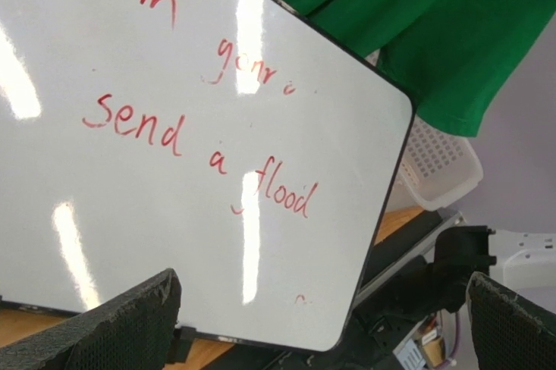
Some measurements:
> Please say distance from gripper finger tip until the whiteboard at pixel (127, 129). Use millimeters.
274
